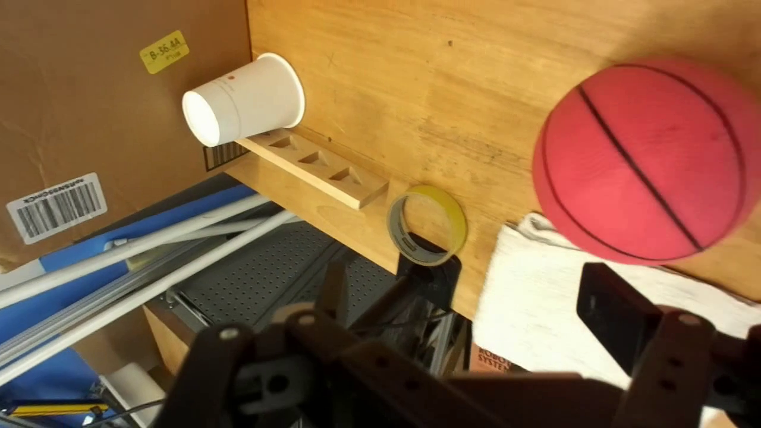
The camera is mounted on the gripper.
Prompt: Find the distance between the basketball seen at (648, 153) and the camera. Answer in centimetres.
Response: Around 22.2 centimetres.

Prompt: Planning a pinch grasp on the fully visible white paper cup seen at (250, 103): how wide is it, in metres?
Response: 0.069 metres

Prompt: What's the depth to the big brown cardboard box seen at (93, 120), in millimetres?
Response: Around 408 millimetres.

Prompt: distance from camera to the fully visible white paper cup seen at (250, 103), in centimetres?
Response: The fully visible white paper cup seen at (250, 103) sits about 46.2 centimetres away.

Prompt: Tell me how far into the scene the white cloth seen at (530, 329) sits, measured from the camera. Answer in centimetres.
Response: I'd estimate 44.3 centimetres.

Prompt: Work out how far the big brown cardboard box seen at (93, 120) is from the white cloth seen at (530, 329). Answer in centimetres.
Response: Roughly 46.8 centimetres.

